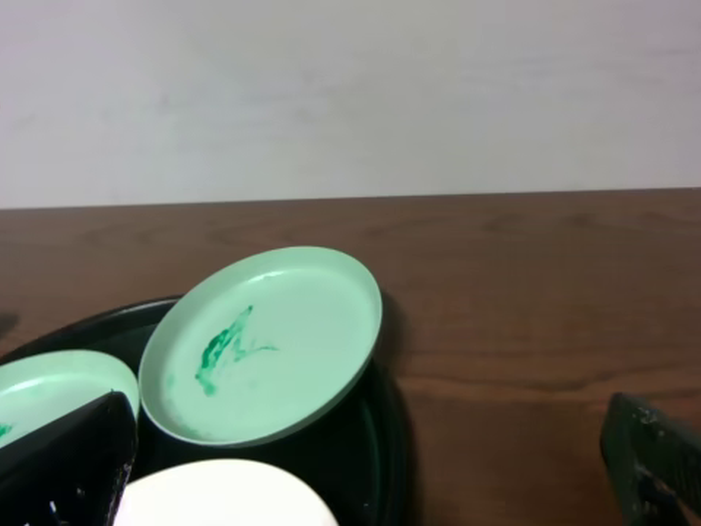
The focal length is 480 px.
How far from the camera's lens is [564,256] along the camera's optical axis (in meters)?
0.44

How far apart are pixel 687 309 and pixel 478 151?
29.2 cm

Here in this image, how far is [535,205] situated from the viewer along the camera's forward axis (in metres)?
0.54

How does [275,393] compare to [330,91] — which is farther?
[330,91]

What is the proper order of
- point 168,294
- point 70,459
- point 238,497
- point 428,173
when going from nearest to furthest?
1. point 70,459
2. point 238,497
3. point 168,294
4. point 428,173

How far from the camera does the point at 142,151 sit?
674 mm

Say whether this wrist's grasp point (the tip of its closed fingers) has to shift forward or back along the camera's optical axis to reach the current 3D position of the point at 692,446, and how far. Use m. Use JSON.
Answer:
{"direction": "back", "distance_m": 0.025}

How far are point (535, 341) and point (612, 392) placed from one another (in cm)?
6.4

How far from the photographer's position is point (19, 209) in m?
0.78

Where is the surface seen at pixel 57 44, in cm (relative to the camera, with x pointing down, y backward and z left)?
(-28.4, -61.8, 38.1)

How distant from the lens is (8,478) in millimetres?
65

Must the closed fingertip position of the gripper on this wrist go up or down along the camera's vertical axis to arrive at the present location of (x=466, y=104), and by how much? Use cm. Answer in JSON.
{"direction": "up", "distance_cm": 21.8}

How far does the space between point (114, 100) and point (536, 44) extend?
0.54m

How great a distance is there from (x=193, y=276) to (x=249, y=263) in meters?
0.12

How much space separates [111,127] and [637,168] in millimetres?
683

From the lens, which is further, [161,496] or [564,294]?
[564,294]

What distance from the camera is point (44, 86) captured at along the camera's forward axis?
0.66 meters

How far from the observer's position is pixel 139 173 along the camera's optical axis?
69.5cm

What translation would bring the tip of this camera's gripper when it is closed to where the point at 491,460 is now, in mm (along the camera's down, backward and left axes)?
(79, -176, -79)

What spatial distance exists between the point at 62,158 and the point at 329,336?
1.936 ft

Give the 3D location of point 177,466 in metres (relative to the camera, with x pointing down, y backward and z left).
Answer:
(0.115, -0.268, 0.097)

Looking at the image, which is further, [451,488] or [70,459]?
[451,488]

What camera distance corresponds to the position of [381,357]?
1.178 feet

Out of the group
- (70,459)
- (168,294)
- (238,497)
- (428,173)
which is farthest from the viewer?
(428,173)

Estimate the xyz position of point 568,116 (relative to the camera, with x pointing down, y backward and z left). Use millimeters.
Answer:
(-166, -526, -247)

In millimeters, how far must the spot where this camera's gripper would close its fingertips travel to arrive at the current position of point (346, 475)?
196

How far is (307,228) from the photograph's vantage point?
57.1 centimetres
